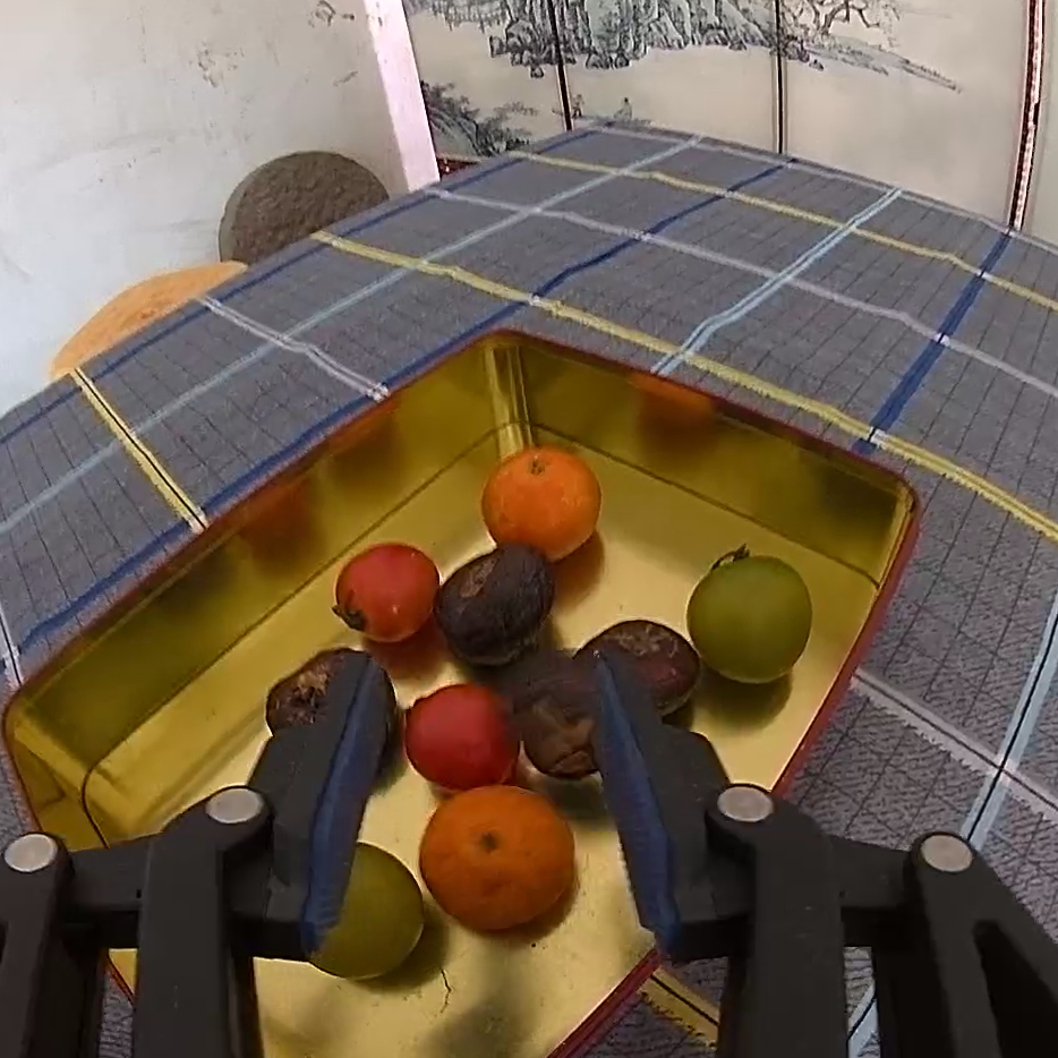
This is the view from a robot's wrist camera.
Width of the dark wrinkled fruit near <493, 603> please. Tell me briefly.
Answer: Around 1.4 in, I'd say.
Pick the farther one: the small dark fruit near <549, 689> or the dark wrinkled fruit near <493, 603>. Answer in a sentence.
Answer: The dark wrinkled fruit is more distant.
